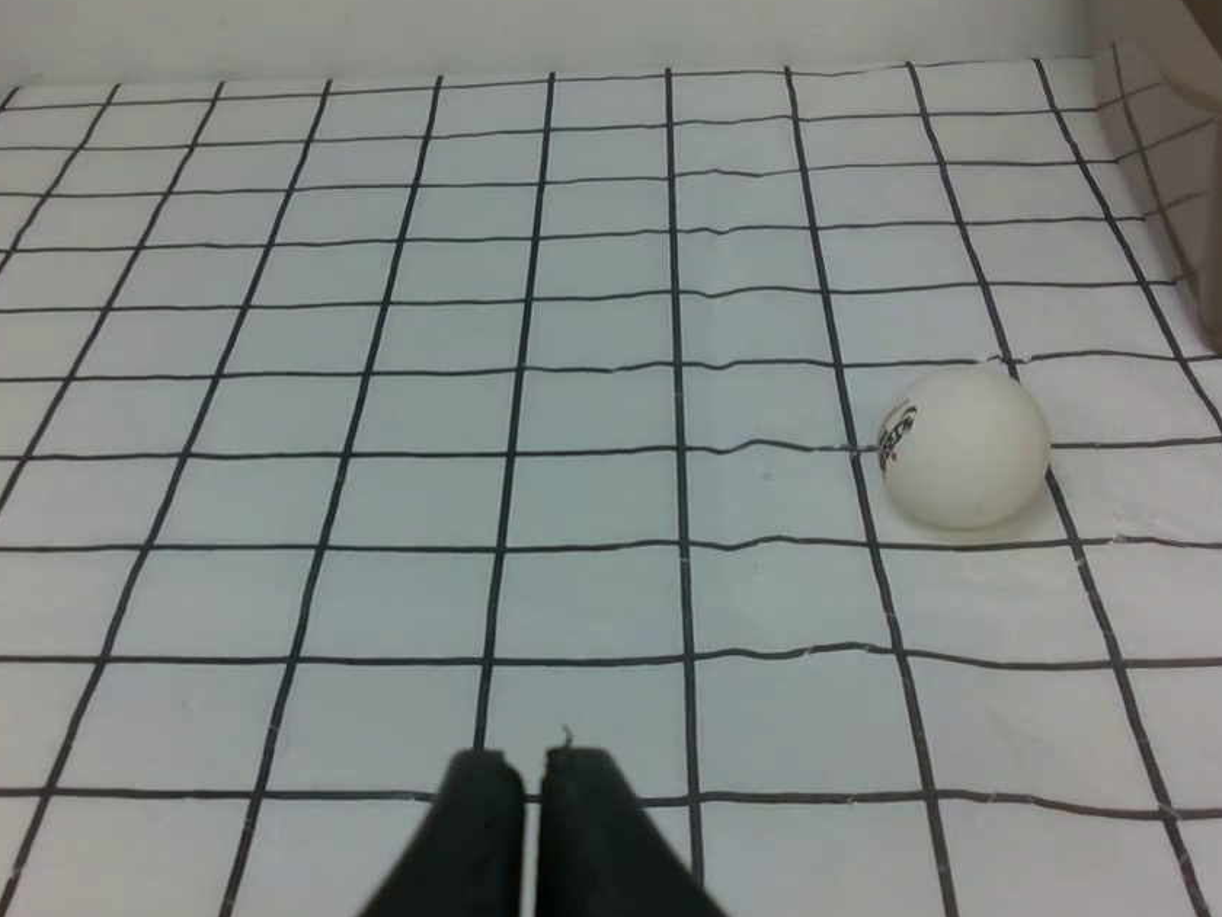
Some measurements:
Set the gripper width for the loose ball at [963, 446]: how wide is it, in cm? Format: JSON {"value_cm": 4.0}
What depth would a depth sensor at the camera report for the loose ball at [963, 446], in cm? Format: JSON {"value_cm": 31.4}
